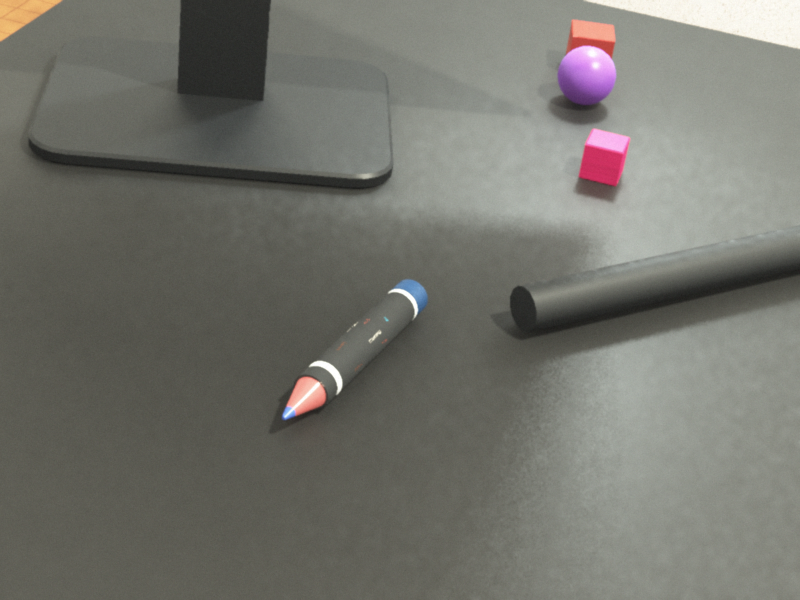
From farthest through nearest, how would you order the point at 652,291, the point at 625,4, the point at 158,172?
1. the point at 625,4
2. the point at 158,172
3. the point at 652,291

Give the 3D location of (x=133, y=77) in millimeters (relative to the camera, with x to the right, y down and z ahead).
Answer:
(-173, -144, 971)

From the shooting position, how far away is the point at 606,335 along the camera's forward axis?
0.797 metres

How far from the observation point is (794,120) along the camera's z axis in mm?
1058

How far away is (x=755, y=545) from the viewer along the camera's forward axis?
0.668m

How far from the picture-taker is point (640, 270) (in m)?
0.809

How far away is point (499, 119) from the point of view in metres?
1.005

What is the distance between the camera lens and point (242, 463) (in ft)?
2.213

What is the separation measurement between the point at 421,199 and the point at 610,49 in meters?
0.246

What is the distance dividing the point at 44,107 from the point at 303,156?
0.164m

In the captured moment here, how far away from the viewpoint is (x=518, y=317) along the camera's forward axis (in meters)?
0.791

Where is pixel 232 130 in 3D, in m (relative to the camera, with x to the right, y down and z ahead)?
(-0.103, -0.105, 0.925)

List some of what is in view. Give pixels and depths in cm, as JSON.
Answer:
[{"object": "monitor", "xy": [216, 105], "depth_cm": 95.1}, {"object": "block", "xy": [604, 157], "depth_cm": 93.4}]

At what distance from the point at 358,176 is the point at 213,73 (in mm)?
130

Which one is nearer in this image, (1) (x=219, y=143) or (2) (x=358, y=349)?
(2) (x=358, y=349)

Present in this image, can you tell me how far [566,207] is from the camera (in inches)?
35.90

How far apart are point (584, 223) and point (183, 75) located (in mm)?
272

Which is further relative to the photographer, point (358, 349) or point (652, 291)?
point (652, 291)
